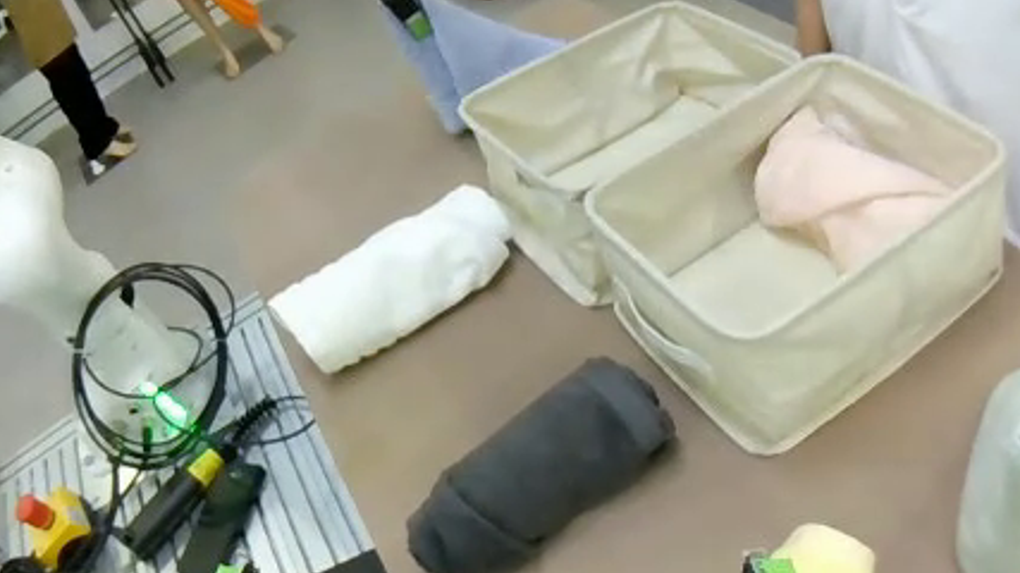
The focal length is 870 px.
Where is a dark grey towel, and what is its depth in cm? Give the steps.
Pixel: (584, 442)
Edges: (422, 567), (650, 389)
Size in pixels = √((650 - 422)² + (567 - 389)²) = 289 px
True size ≈ 21.1 cm
Distance = focal length · true size / size in pixels = 870 · 21.1 / 289 = 63.5 cm
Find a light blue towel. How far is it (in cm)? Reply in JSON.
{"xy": [471, 48], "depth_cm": 98.1}
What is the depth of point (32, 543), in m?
1.02
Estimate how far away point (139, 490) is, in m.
1.02
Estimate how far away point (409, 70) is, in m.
3.09
